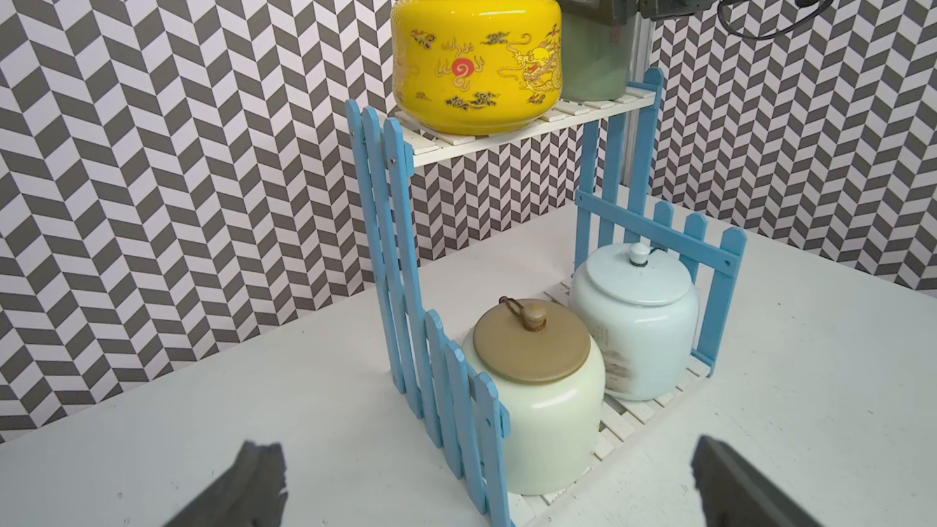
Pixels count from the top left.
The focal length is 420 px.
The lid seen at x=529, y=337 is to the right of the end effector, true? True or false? true
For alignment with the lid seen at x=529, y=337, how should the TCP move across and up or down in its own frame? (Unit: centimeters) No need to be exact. 6 cm to the right, 17 cm down
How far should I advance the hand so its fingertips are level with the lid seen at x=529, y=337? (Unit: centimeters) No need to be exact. 21 cm
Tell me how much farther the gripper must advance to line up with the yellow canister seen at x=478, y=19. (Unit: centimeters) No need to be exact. 23 cm
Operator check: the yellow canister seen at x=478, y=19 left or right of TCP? right
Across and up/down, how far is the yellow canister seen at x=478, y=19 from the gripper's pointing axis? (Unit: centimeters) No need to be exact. 1 cm to the right, 7 cm up
